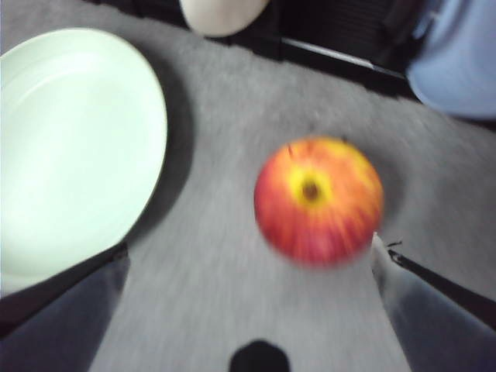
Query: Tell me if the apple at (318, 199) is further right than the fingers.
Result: Yes.
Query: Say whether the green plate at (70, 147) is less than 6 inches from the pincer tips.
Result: No.
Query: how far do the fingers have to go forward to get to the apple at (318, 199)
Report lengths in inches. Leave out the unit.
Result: 2.0
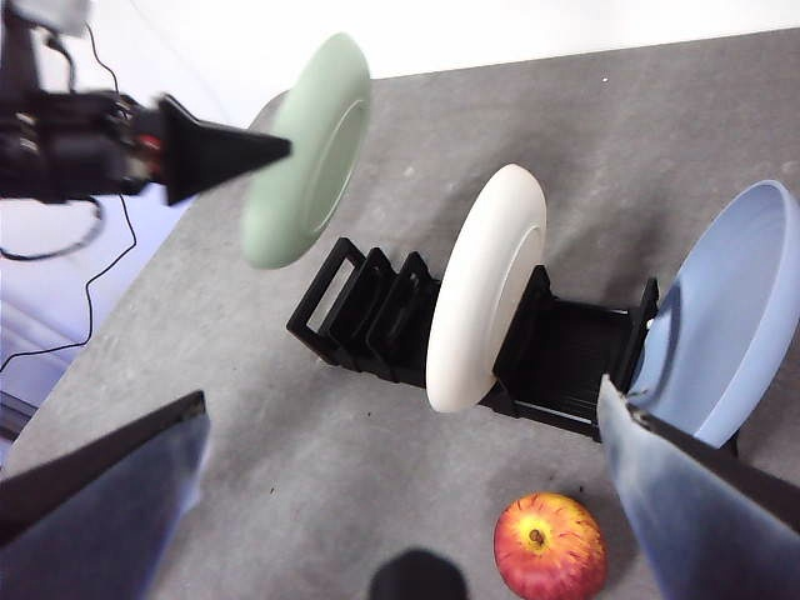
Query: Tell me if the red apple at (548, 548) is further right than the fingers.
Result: Yes.
